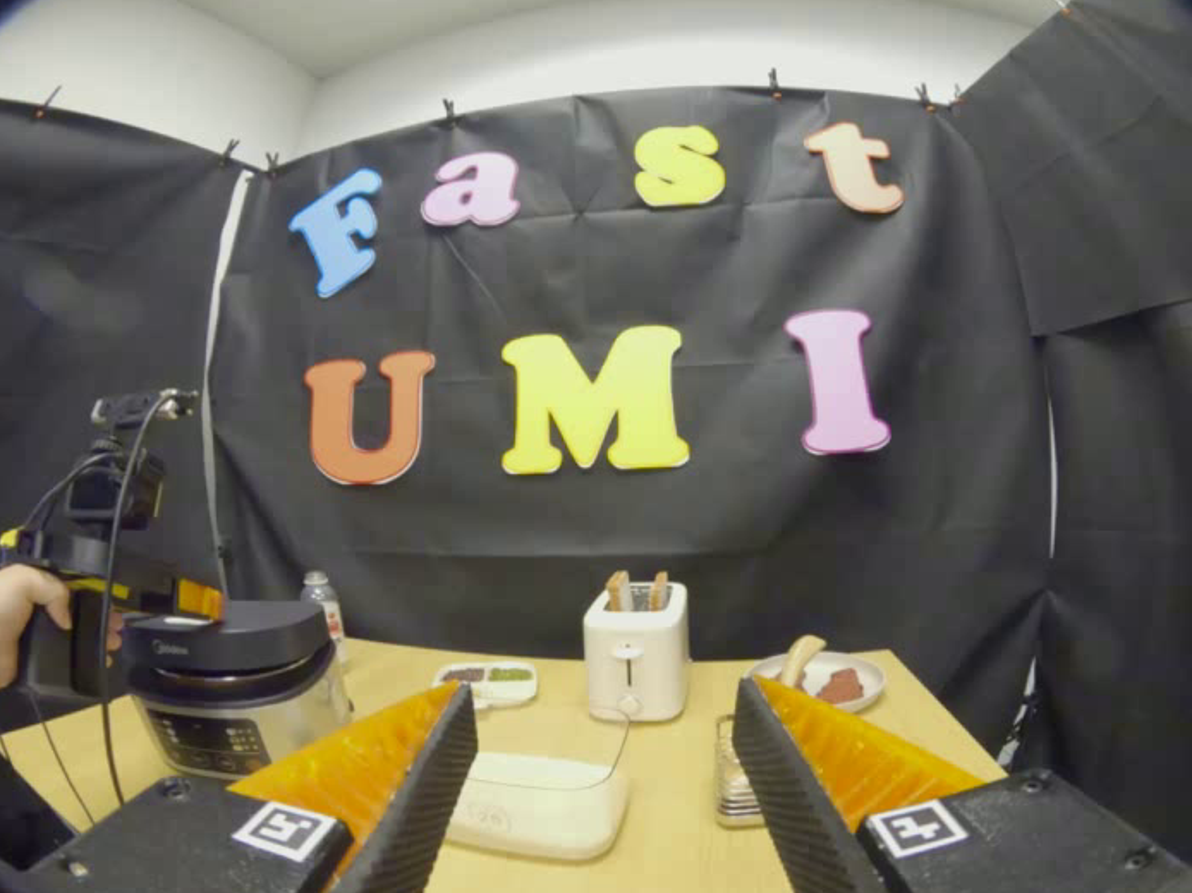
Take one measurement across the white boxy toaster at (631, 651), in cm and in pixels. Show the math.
Actual span: about 13.6 cm
Opposite edges: (584, 651), (689, 651)
Span in pixels = 689 - 584 = 105 px
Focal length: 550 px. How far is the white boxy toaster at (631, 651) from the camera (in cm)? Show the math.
Depth = focal length * actual span / span in pixels = 550 * 13.6 / 105 = 71.2 cm
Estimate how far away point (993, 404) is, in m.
0.873
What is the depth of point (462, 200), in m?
1.106
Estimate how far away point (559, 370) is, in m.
1.068
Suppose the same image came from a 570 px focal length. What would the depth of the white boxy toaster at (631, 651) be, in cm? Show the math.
Depth = focal length * actual span / span in pixels = 570 * 13.6 / 105 = 73.8 cm
